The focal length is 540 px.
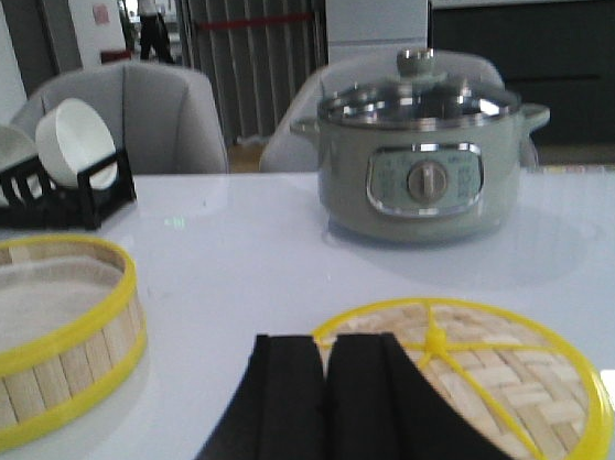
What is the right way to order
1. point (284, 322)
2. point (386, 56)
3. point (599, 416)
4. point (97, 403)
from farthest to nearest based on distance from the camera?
point (386, 56)
point (284, 322)
point (97, 403)
point (599, 416)

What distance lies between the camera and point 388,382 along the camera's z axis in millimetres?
97

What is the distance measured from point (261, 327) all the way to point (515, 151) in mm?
340

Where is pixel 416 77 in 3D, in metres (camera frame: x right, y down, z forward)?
(0.125, -0.176, 0.626)

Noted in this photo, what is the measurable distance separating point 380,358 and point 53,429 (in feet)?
1.170

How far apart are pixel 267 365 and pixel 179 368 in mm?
366

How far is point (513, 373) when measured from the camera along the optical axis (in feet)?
1.163

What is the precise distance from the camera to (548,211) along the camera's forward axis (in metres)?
0.690

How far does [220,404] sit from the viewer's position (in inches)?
15.65

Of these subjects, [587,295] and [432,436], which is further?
[587,295]

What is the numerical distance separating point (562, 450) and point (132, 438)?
272 millimetres

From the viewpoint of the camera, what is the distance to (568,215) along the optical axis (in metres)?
0.675

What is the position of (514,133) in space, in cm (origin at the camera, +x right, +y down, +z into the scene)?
(22.6, -10.5, 59.1)

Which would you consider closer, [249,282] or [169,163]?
[249,282]

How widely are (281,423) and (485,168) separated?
528 mm

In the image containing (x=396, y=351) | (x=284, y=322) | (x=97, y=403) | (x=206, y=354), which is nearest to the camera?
(x=396, y=351)

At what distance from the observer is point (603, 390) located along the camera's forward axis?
0.353 m

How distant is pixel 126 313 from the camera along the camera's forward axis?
43.4 centimetres

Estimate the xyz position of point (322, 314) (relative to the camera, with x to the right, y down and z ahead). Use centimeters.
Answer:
(1.4, 7.8, 50.0)

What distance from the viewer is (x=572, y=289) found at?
0.511 metres

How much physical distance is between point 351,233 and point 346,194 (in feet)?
0.237

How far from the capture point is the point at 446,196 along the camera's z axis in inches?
22.01

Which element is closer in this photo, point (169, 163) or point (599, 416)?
point (599, 416)
